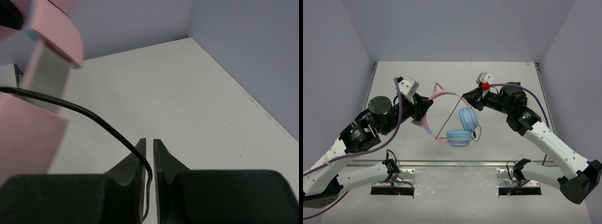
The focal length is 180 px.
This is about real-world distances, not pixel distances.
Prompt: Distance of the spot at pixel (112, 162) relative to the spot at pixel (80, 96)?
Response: approximately 25.7 cm

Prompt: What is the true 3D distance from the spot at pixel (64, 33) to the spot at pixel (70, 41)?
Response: approximately 0.5 cm

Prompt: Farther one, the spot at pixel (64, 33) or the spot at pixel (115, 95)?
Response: the spot at pixel (115, 95)

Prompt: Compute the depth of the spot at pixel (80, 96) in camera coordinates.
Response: approximately 59.6 cm

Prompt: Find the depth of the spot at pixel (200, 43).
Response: approximately 83.2 cm

